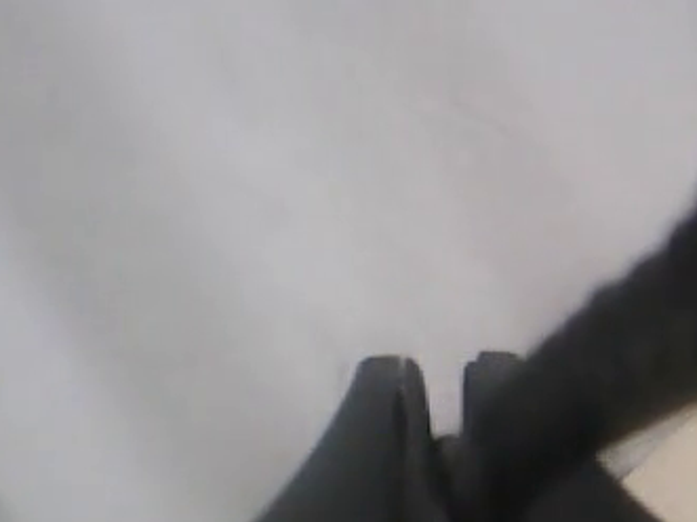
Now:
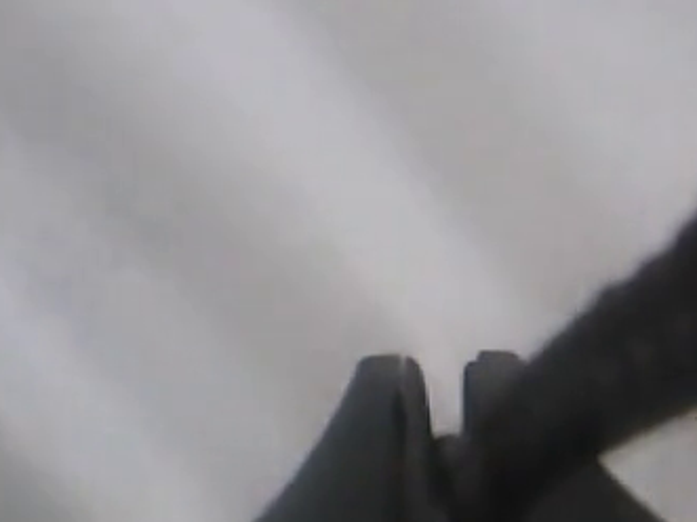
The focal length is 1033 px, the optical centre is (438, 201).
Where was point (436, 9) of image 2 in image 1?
[74, 95]
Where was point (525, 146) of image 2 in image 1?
[154, 242]
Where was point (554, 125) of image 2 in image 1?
[187, 224]
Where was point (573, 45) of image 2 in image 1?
[215, 148]
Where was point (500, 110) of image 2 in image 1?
[131, 204]
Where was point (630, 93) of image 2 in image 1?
[267, 201]
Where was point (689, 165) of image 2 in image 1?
[317, 275]
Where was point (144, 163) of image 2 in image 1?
out of view
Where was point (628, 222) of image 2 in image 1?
[253, 325]
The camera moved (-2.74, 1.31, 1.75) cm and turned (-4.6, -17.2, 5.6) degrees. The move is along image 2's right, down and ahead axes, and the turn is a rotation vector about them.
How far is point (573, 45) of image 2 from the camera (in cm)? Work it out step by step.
Match in image 1: (215, 148)
Lens distortion: small
Corrected for the turn = (215, 148) rotated by (4.6, 17.2, -5.6) degrees = (520, 72)
Disparity in x = 520 − 573 = -53 px
Pixels from centre = 520 − 438 = 82 px
Depth = (focal length × move right − pixels from centre × move ahead) ÷ disparity = (1033 × (-2.74) − 82 × 1.75) ÷ (-53) = (-2830.42 − 143.5) ÷ (-53) = -2973.92 ÷ (-53) = 56.1 cm
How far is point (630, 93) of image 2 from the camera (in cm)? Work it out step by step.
Match in image 1: (267, 201)
Lens distortion: small
Corrected for the turn = (267, 201) rotated by (4.6, 17.2, -5.6) degrees = (576, 119)
Disparity in x = 576 − 630 = -54 px
Pixels from centre = 576 − 438 = 138 px
Depth = (focal length × move right − pixels from centre × move ahead) ÷ disparity = (1033 × (-2.74) − 138 × 1.75) ÷ (-54) = (-2830.42 − 241.5) ÷ (-54) = -3071.92 ÷ (-54) = 56.9 cm
